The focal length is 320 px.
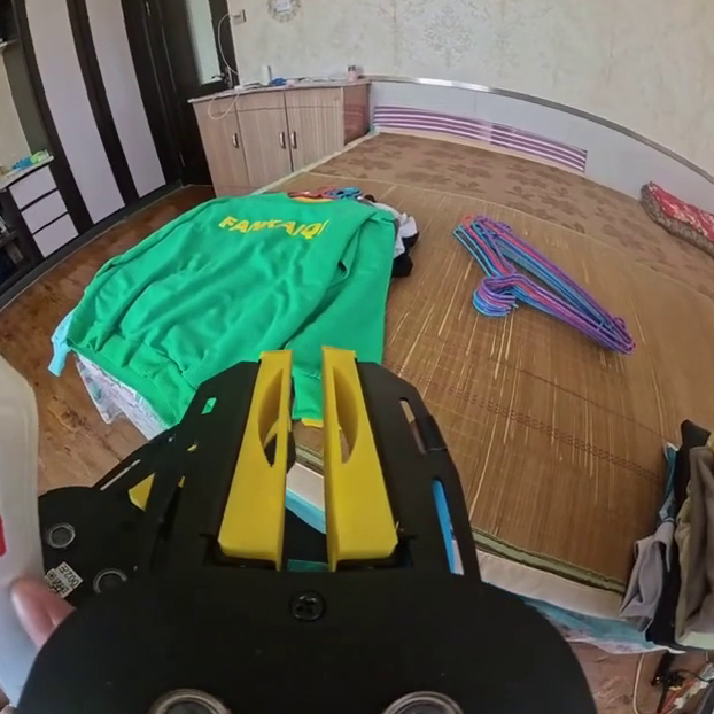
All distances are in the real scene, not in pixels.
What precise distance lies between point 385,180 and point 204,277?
1.022m

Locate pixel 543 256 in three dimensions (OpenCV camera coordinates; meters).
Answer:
(0.508, -0.264, 0.774)

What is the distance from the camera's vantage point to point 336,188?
1134 mm

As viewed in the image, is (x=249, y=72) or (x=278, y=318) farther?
(x=249, y=72)

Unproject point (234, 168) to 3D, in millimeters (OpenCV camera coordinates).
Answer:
(-988, -1610, 2313)

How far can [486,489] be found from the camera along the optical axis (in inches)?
17.20

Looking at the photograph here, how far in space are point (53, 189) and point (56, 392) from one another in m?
2.285

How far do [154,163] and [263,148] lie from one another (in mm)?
1861

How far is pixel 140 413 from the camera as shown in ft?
1.934

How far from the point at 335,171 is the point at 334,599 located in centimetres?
167.9

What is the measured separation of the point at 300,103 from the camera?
5.740ft

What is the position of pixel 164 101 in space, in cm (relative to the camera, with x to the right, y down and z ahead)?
(-203.6, -290.5, 248.7)

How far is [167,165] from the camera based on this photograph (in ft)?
9.734

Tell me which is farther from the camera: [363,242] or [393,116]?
[393,116]

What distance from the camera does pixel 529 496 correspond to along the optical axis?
42.9 centimetres

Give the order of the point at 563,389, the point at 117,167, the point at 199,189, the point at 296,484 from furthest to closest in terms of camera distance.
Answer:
the point at 199,189 > the point at 117,167 > the point at 563,389 > the point at 296,484

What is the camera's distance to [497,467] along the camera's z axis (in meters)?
0.462

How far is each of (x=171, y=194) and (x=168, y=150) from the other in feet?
1.774

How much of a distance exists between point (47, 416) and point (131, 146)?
3051mm

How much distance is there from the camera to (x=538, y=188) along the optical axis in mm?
1425

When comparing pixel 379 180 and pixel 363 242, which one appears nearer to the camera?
pixel 363 242

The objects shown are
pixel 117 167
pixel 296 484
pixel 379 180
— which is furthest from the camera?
pixel 117 167

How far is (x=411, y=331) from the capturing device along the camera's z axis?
656 millimetres
